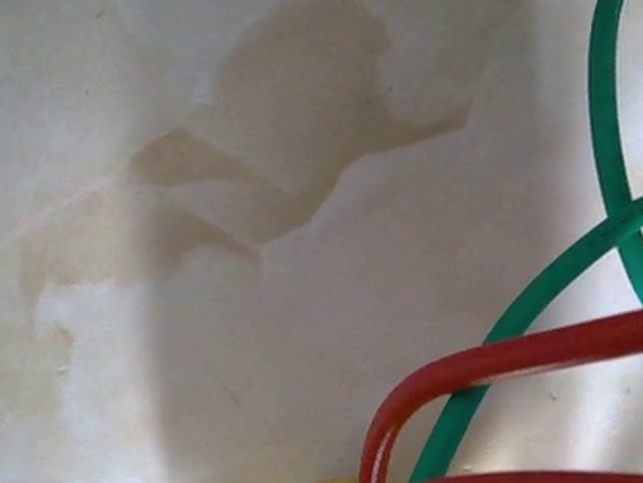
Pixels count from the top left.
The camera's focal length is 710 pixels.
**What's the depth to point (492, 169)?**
roughly 0.10 m

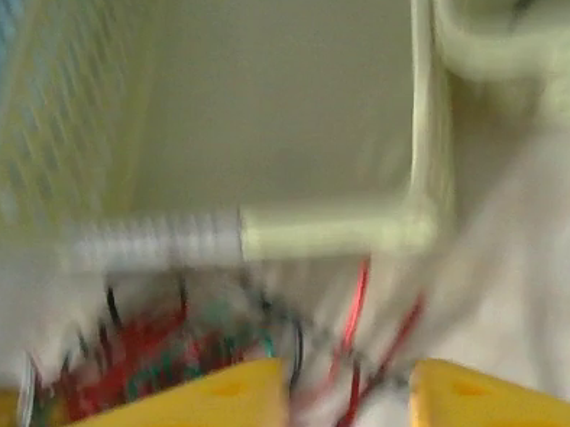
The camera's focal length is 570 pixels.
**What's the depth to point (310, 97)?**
roughly 0.29 m

